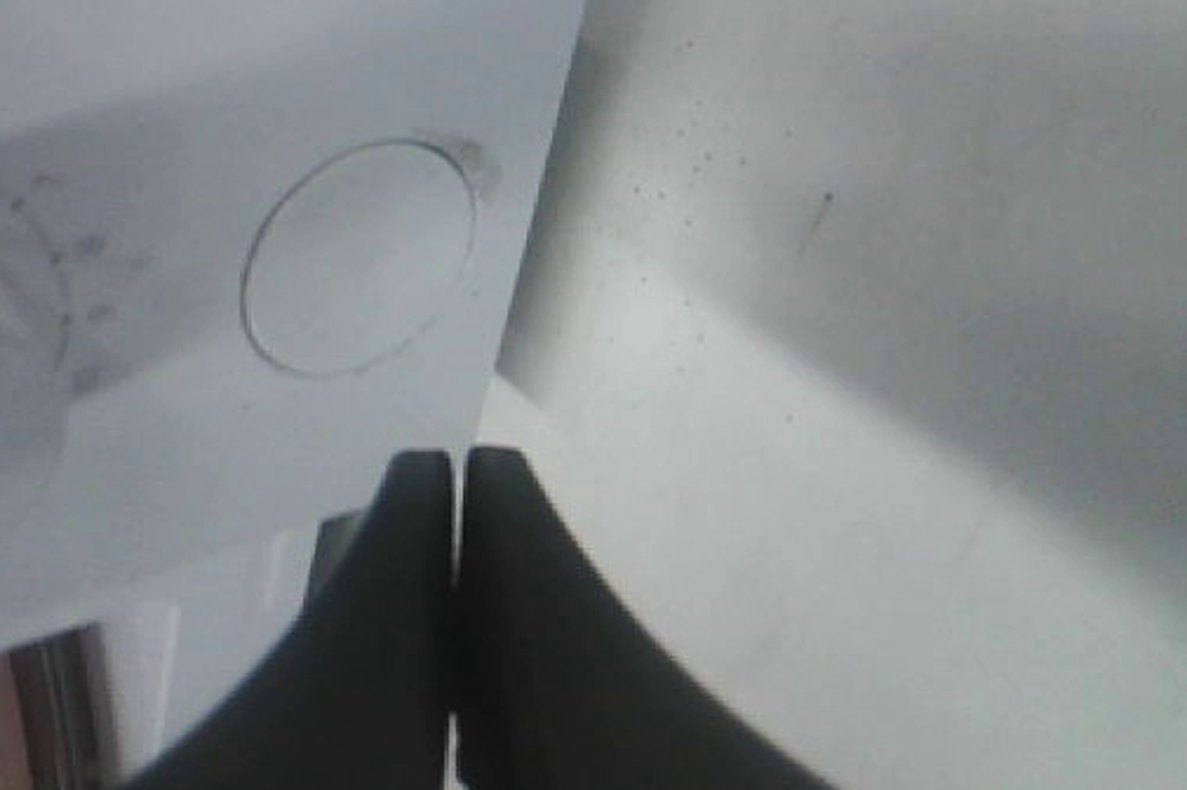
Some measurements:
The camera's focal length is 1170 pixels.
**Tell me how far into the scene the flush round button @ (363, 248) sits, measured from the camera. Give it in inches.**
approx. 5.9 in

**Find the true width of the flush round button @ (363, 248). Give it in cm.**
approx. 3.4 cm

